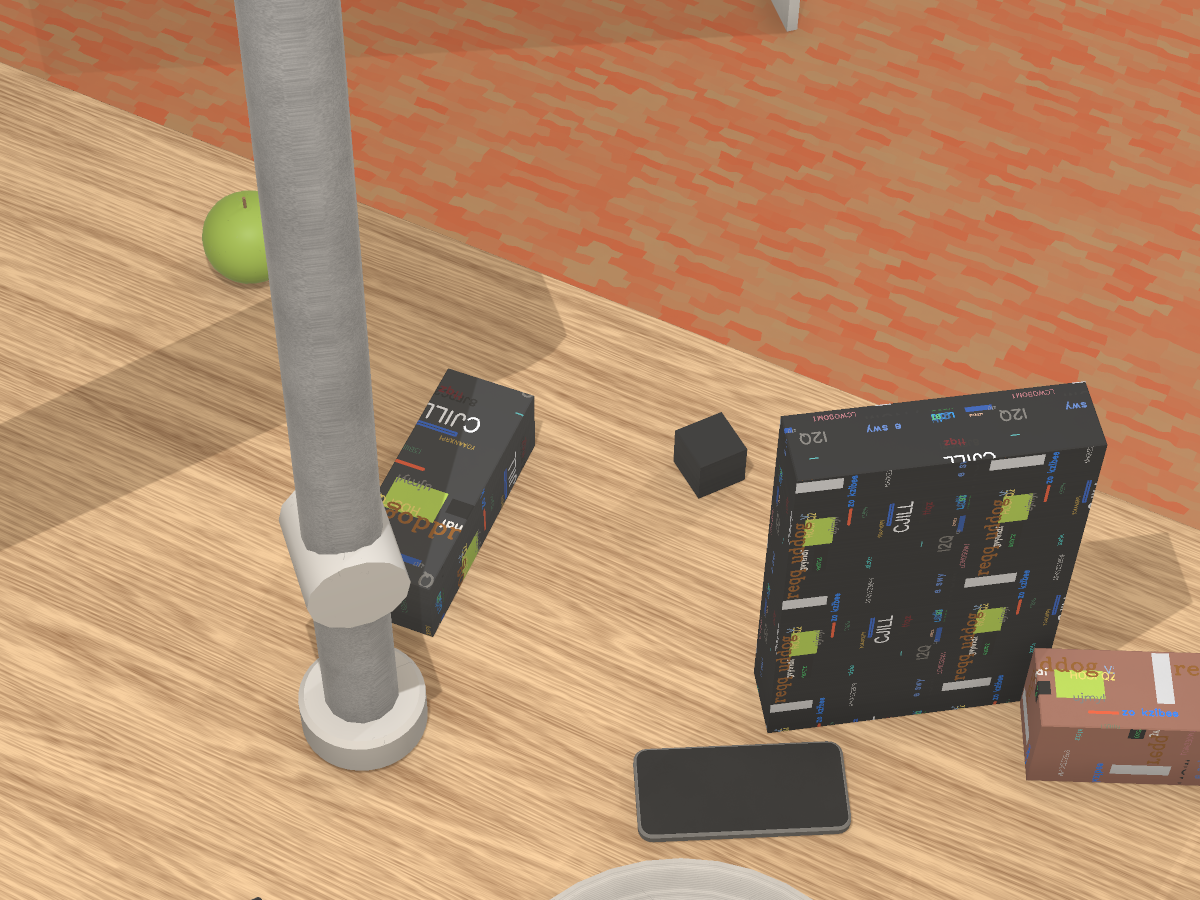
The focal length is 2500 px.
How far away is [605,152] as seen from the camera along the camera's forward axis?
306.7 cm

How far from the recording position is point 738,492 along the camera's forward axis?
71.70 inches

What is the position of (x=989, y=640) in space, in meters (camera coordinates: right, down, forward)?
(0.256, 0.125, 1.645)

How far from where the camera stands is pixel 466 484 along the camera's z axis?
68.86 inches

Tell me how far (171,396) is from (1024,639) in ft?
2.168

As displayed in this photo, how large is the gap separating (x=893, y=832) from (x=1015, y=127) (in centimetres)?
162.1

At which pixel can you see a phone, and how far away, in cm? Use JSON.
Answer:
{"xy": [741, 791], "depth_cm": 165.9}

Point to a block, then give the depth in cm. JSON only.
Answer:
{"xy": [710, 455], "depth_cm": 179.3}

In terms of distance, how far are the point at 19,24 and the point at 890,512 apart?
78.97 inches

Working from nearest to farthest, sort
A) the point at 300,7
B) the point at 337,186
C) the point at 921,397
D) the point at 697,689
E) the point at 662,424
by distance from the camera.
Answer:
1. the point at 300,7
2. the point at 337,186
3. the point at 697,689
4. the point at 662,424
5. the point at 921,397

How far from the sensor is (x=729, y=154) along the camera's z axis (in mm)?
3067

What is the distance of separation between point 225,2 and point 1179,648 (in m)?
1.871

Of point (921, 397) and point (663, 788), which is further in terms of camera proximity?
point (921, 397)

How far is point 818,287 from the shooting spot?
9.629 feet

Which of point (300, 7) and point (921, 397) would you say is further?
point (921, 397)

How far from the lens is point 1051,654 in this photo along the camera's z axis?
165.4 centimetres

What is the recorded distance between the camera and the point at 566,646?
173.8cm

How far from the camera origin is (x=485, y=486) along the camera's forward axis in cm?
175.0

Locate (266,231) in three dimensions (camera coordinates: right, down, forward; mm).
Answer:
(-173, -114, 1301)
